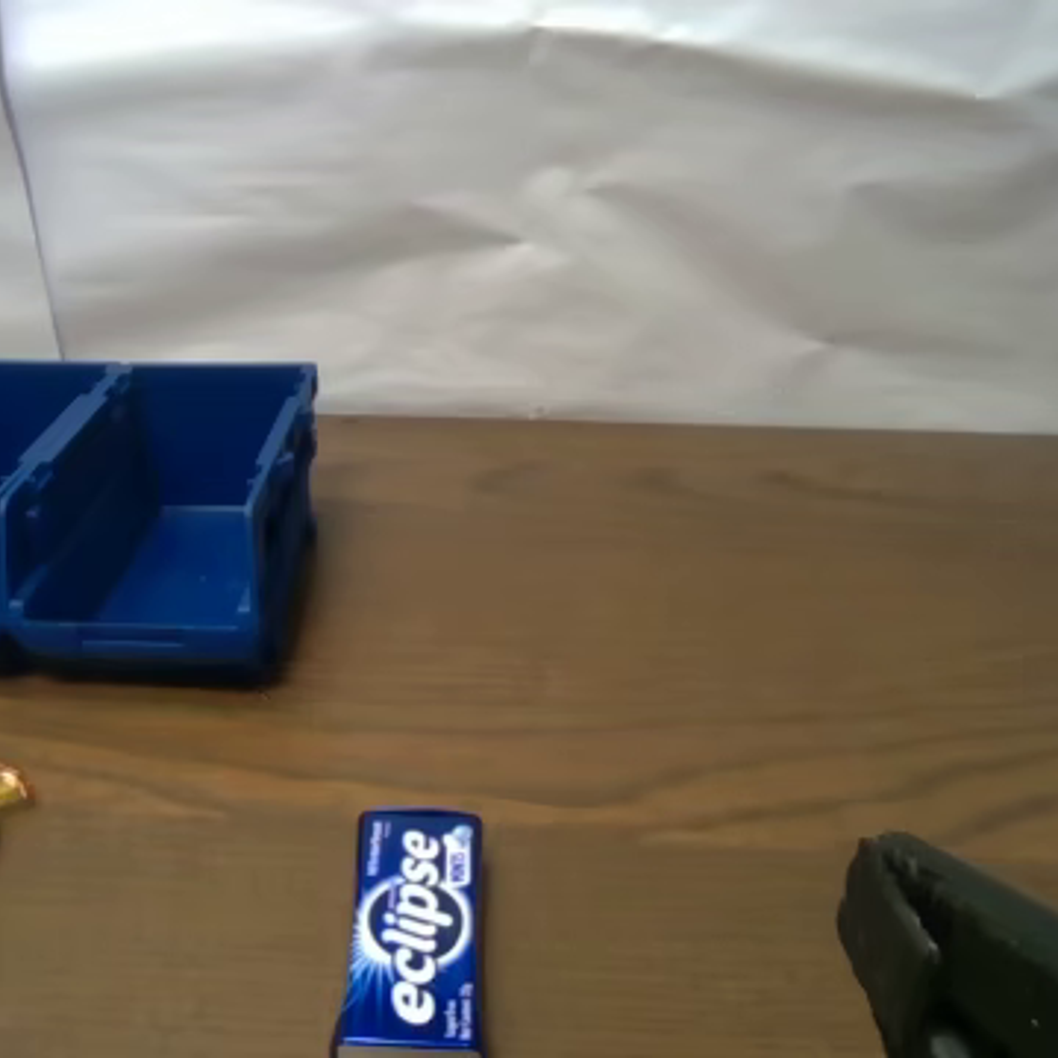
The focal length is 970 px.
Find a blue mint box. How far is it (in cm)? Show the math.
Position in the image: (415, 971)
Edge pixels: (353, 932), (480, 935)
Apparent span = √((480 − 353)² + (935 − 932)²) = 127 px
Real span ≈ 3.4 cm
Distance from the camera = focal length × real span / apparent span = 970 × 3.4 / 127 = 26.0 cm
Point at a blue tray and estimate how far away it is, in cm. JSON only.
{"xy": [48, 512], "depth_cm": 38.5}
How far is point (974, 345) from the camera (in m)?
0.579
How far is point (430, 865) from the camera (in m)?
0.282
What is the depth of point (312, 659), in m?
0.406
